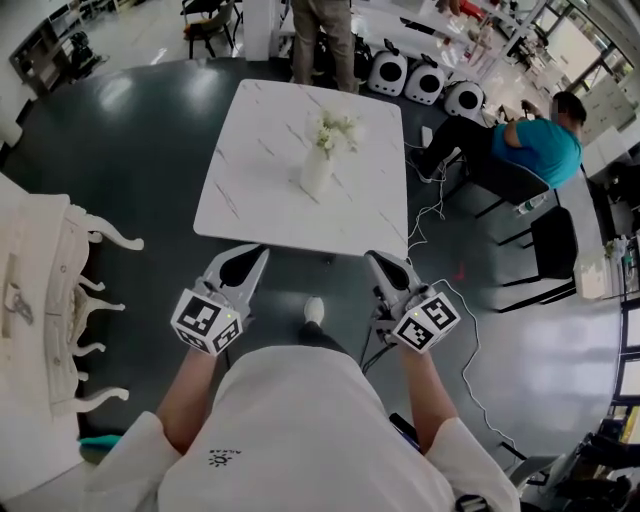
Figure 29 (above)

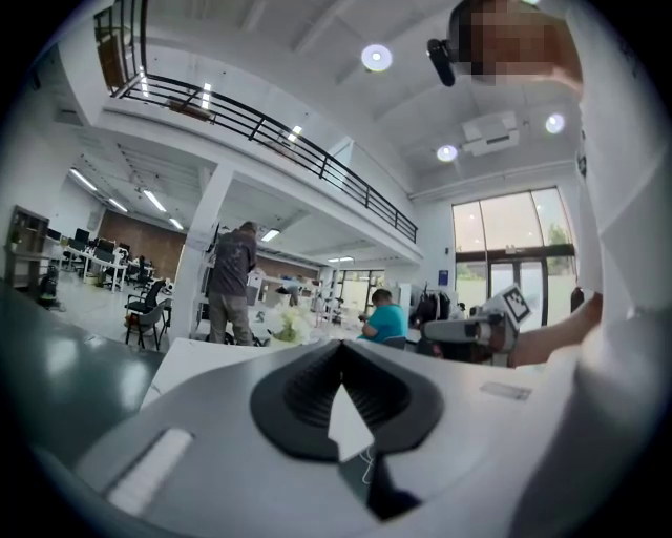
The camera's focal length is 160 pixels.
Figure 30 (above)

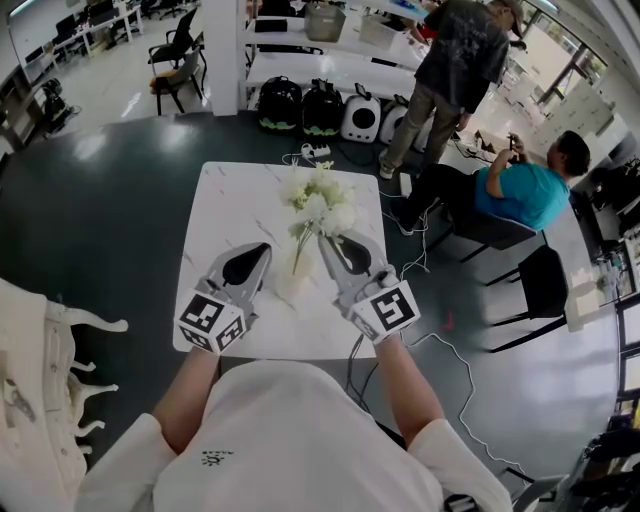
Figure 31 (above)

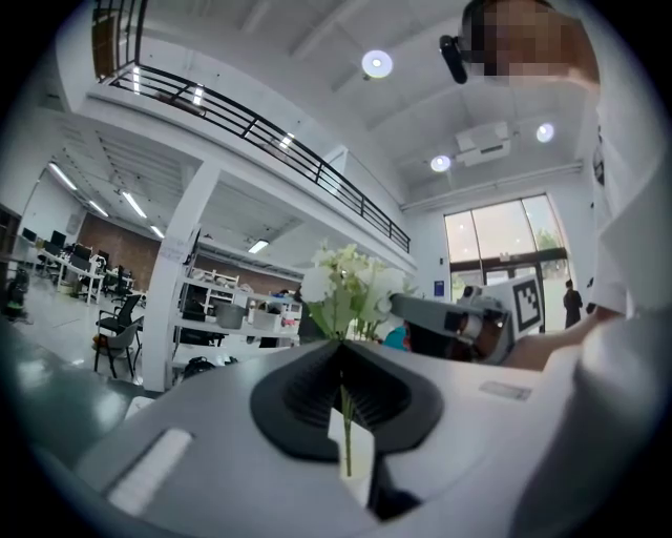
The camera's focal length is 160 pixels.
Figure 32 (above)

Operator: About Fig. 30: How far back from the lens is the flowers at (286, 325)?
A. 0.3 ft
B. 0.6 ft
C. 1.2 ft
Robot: C.
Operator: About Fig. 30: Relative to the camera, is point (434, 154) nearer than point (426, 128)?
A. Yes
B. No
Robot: B.
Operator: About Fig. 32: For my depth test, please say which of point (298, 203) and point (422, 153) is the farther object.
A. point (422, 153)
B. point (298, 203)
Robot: A.
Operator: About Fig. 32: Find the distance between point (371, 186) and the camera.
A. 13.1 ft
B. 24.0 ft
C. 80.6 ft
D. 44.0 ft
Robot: A.
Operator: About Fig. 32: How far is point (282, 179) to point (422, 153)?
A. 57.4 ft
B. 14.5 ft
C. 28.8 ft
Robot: B.
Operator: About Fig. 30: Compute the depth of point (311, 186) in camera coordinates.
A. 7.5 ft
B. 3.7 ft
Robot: A.
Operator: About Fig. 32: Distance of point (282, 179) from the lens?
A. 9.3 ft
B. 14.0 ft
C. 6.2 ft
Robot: C.
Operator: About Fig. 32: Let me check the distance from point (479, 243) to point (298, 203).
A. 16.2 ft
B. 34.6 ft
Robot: A.
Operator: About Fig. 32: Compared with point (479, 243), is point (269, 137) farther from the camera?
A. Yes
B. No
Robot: B.
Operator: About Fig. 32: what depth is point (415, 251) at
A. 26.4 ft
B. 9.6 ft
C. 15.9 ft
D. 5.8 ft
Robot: C.
